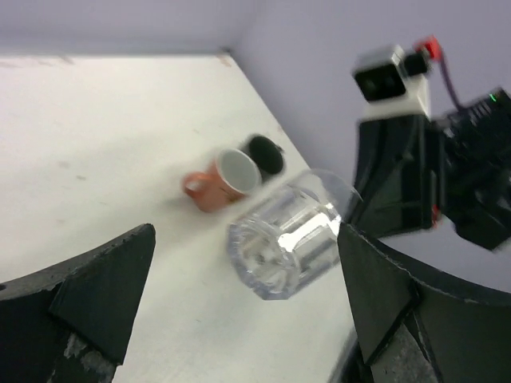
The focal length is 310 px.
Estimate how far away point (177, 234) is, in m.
0.483
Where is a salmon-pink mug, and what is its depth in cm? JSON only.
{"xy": [227, 189], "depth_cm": 46.0}
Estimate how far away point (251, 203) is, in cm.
62.1
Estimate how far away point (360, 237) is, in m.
0.121
